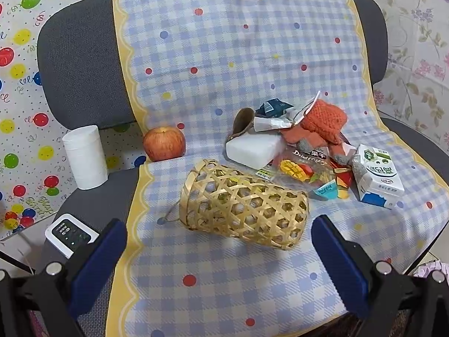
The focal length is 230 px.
measured depth of the apple near (162, 142) - 41.2 centimetres
estimated width of the woven bamboo basket near (222, 201) - 7.1 centimetres
more distant: the woven bamboo basket near (222, 201) or the white paper roll near (82, 142) - the white paper roll
